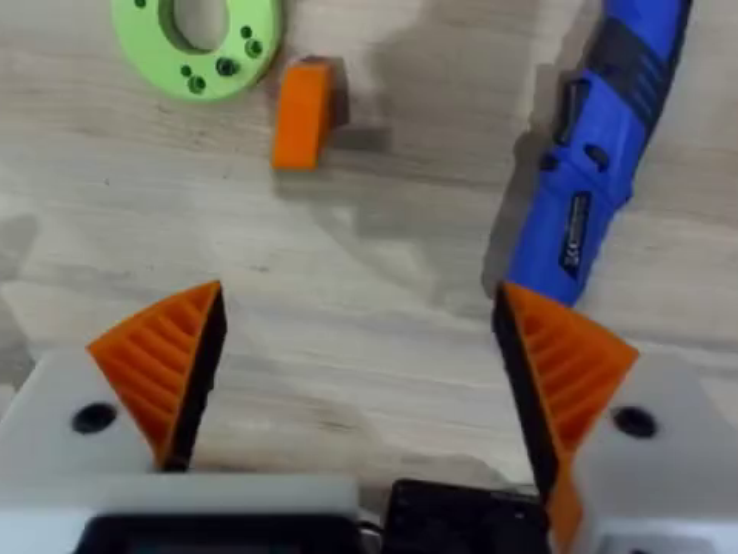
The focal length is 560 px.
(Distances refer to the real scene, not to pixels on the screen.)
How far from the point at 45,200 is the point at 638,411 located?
0.366m

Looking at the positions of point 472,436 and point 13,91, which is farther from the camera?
point 472,436

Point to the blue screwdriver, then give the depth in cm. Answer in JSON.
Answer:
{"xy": [606, 139], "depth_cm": 29.7}

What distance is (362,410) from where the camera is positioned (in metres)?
0.429

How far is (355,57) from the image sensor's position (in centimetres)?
31.7

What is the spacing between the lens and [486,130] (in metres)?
0.334

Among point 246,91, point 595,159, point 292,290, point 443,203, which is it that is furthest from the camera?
point 292,290

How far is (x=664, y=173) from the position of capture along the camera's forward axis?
344 mm

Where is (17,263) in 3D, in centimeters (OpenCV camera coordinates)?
(-24.2, -0.9, 37.9)

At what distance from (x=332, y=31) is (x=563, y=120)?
0.136 meters

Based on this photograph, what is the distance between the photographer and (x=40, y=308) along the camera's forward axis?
0.395m

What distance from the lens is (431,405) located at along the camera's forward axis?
42.5cm

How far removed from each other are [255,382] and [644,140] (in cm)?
30.0

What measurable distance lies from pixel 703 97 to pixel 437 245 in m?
0.172

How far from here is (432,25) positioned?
1.016ft

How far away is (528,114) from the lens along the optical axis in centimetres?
33.0

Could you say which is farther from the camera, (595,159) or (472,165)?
(472,165)

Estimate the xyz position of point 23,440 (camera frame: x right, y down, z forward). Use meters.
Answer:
(-0.071, 0.034, 0.113)
